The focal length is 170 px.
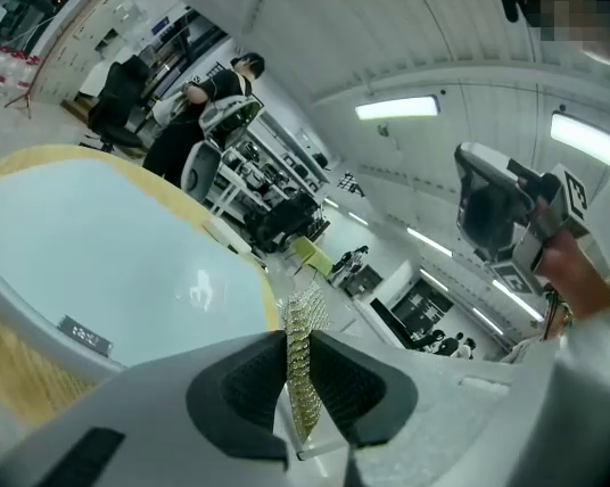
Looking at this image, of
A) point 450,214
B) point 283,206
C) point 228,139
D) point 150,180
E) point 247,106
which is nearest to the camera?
point 150,180

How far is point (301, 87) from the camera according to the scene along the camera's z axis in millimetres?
2737

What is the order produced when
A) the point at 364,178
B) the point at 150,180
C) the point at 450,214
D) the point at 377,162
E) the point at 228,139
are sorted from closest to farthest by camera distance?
the point at 150,180, the point at 228,139, the point at 450,214, the point at 377,162, the point at 364,178

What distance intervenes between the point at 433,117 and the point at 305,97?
8.099 ft

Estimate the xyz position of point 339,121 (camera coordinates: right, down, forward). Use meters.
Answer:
(0.736, -2.550, 3.131)

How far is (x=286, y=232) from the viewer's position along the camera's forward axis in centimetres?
205.9

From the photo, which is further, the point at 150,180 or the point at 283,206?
the point at 283,206

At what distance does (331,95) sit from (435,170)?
207.4 centimetres

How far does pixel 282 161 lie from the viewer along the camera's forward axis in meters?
2.806

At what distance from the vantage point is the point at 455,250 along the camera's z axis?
3.615 metres

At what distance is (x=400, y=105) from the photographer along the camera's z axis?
57.45 inches

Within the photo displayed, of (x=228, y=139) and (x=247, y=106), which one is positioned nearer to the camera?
(x=247, y=106)

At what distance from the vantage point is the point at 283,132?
2.694 m

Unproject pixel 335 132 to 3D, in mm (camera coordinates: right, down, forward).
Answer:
(691, -2501, 3477)

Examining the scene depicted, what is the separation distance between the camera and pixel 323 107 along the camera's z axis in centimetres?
304.6

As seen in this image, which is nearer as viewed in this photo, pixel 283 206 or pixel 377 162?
pixel 283 206

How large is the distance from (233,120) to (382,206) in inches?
199.96

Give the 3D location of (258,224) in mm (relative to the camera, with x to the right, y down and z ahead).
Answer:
(-544, -223, 1985)

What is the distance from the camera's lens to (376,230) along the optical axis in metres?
6.229

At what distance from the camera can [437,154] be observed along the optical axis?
79.56 inches

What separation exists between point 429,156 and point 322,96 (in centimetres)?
221.5

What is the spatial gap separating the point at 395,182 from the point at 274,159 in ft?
8.222

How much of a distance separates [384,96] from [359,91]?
0.351 m
